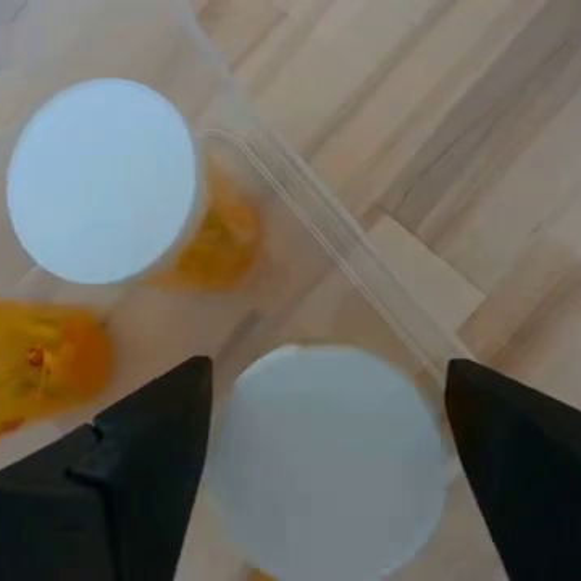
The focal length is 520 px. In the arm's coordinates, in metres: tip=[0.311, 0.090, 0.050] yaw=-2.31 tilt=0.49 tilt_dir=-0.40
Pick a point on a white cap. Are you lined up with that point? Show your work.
White cap: pixel (238, 467)
Going straight down, the gripper lands at: (337, 386)
Offset right in the picture ≈ -0.016 m
Offset up in the picture ≈ -0.012 m
Picture right, in the arm's axes = (cos(yaw), sin(yaw)) = (cos(-2.31), sin(-2.31)) = (-0.674, -0.739)
Picture up, in the arm's axes = (-sin(yaw), cos(yaw)) = (0.739, -0.674)
Move = offset right × picture right + offset up × picture up = -0.016 × (-0.674, -0.739) + (-0.012) × (0.739, -0.674) = (0.002, 0.020) m
Target = tip + move = (0.311, 0.090) + (0.002, 0.020) = (0.313, 0.110) m
Distance to move = √(0.002² + 0.020²) = 0.02010 m
Lined up (within 0.02 m)? 0.02010 ≥ 0.02, so no
